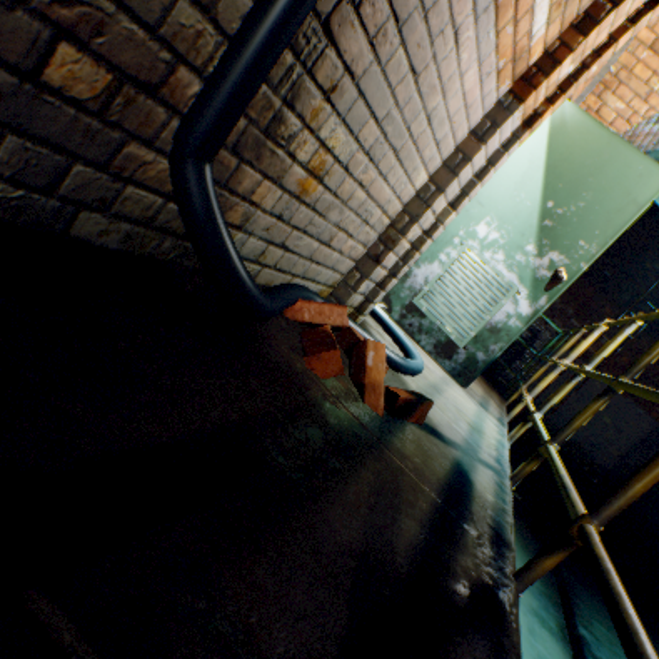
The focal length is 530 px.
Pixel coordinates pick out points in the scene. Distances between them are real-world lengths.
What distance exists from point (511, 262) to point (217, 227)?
11.4 ft

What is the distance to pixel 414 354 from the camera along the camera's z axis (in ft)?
11.1

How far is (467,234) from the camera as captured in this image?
4503 mm

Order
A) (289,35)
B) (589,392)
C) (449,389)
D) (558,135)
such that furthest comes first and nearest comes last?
(589,392)
(558,135)
(449,389)
(289,35)

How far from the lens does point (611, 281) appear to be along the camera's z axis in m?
10.3

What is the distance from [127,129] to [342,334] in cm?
137

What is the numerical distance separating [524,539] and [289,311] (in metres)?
5.21

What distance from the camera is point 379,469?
1460 millimetres

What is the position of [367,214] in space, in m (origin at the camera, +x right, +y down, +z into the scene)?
(0.18, -0.51, 2.57)

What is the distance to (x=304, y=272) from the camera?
2.50 metres

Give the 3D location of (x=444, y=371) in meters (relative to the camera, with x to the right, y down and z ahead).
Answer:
(0.97, 0.37, 4.44)

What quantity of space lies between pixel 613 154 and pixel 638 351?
7.28 meters

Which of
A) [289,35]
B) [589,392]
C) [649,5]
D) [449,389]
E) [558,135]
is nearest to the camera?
[289,35]

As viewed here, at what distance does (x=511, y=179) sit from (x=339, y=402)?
11.1 ft

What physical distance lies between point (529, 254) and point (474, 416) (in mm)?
1459

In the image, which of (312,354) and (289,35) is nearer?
(289,35)

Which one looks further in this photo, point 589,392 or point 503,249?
point 589,392

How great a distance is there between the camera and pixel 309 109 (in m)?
1.64

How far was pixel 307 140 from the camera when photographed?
1.75m

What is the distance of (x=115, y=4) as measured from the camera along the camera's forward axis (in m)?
1.00

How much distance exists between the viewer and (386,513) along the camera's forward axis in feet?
4.09

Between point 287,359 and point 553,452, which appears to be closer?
point 287,359

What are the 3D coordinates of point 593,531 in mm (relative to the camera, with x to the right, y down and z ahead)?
(727, 558, 1378)
